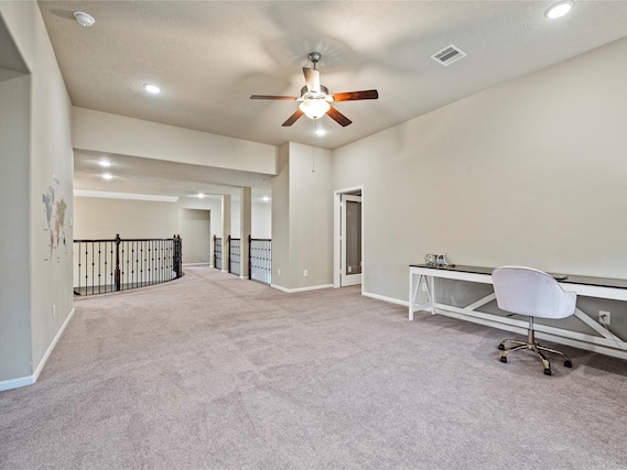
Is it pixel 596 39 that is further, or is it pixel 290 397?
pixel 596 39

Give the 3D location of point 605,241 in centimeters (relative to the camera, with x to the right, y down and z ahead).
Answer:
(293, 7, 288)

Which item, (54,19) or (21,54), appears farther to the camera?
(54,19)

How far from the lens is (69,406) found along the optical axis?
2155 millimetres

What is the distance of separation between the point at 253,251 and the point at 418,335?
633 cm

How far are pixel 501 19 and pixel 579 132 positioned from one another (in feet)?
4.87

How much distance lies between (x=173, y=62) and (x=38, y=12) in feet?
3.54

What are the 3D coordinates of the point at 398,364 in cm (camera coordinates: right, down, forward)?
(78, 119, 271)

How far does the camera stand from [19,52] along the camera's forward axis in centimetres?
222

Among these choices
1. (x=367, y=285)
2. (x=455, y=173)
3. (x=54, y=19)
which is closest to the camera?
(x=54, y=19)

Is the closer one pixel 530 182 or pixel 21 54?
pixel 21 54

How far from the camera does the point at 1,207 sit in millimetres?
2403

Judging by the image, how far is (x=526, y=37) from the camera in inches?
111

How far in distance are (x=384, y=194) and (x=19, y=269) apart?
4.76 meters

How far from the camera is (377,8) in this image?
8.21ft

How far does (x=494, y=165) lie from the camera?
148 inches

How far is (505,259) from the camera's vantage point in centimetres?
366

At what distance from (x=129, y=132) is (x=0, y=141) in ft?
9.07

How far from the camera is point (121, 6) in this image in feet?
8.43

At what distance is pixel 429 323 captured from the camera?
3.98m

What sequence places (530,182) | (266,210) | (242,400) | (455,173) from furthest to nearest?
(266,210) > (455,173) > (530,182) > (242,400)

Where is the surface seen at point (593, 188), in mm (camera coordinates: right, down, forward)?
(2887, -477, 2964)

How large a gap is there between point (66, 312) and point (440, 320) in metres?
5.04
